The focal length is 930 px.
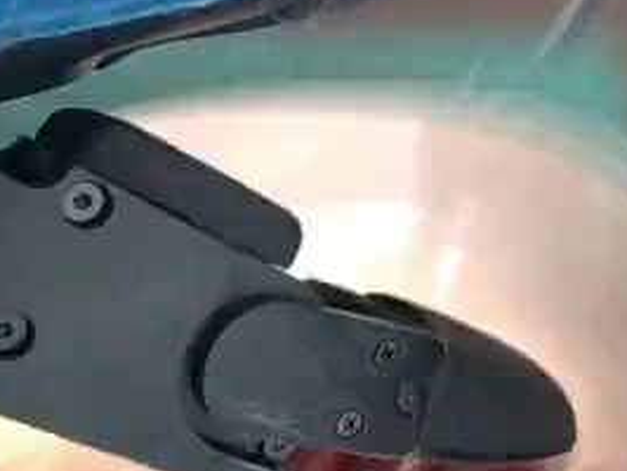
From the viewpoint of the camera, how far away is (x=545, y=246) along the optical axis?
302 mm

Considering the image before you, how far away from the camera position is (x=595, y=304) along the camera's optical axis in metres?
0.299

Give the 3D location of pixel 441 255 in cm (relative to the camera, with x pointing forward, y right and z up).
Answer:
(30.3, 4.2, -0.7)

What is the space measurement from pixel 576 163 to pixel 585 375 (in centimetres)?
6.9

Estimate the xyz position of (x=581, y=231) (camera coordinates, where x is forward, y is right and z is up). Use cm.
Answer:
(29.9, 8.9, 0.1)

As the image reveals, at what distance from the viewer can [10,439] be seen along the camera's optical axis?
8.90 inches

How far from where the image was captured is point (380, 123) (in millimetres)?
289

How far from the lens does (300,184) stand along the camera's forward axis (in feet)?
0.950

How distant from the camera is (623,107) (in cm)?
43.2

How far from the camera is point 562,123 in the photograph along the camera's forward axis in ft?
1.356

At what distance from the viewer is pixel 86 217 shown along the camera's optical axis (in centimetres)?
8.5

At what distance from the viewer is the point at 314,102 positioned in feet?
0.936

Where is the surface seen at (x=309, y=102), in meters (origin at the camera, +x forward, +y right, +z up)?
(0.285, -0.001, 0.041)
